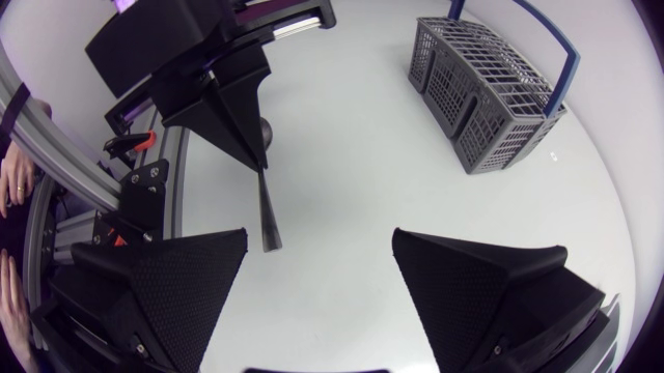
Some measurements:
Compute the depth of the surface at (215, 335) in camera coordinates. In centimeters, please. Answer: 19.7
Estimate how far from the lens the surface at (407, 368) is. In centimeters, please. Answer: 16.7
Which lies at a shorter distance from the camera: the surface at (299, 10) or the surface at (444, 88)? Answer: surface at (299, 10)
